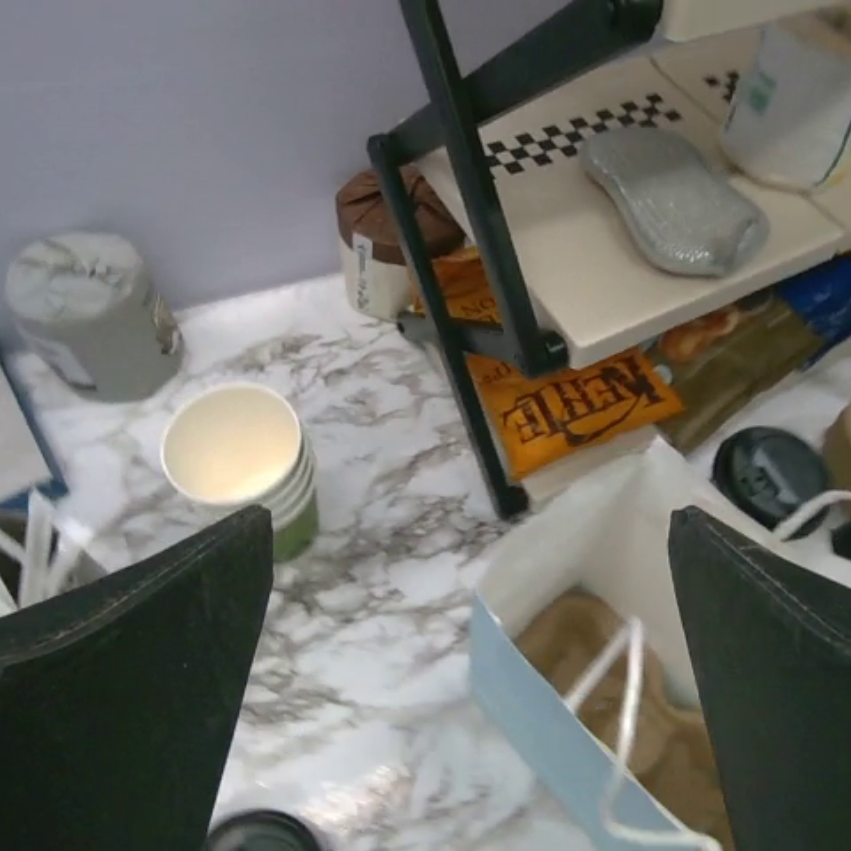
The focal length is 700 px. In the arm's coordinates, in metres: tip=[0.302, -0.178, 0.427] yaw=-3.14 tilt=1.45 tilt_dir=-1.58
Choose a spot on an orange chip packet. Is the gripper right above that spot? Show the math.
Orange chip packet: pixel (564, 412)
Going straight down, the gripper lands at: (445, 772)
Offset right in the picture ≈ 0.086 m
Offset up in the picture ≈ 0.268 m
Picture right, in the arm's axes = (cos(yaw), sin(yaw)) = (cos(-3.14), sin(-3.14)) = (-1.000, -0.002)
Picture up, in the arm's axes = (-sin(yaw), cos(yaw)) = (0.002, -1.000)
Move = offset right · picture right + offset up · picture up = 0.086 · (-1.000, -0.002) + 0.268 · (0.002, -1.000) = (-0.085, -0.268) m
Goal = tip + move = (0.302, -0.178) + (-0.085, -0.268) = (0.217, -0.446) m
Distance to move = √((-0.085)² + (-0.268)²) = 0.281 m
Lined up (within 0.02 m)? 0.281 ≥ 0.02, so no
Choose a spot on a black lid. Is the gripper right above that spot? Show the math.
Black lid: pixel (770, 470)
Going straight down, the gripper lands at: (445, 772)
Offset right in the picture ≈ 0.228 m
Offset up in the picture ≈ 0.189 m
Picture right, in the arm's axes = (cos(yaw), sin(yaw)) = (cos(-3.14), sin(-3.14)) = (-1.000, -0.002)
Picture up, in the arm's axes = (-sin(yaw), cos(yaw)) = (0.002, -1.000)
Move = offset right · picture right + offset up · picture up = 0.228 · (-1.000, -0.002) + 0.189 · (0.002, -1.000) = (-0.228, -0.189) m
Goal = tip + move = (0.302, -0.178) + (-0.228, -0.189) = (0.074, -0.367) m
Distance to move = √((-0.228)² + (-0.189)²) = 0.296 m
Lined up (within 0.02 m)? 0.296 ≥ 0.02, so no
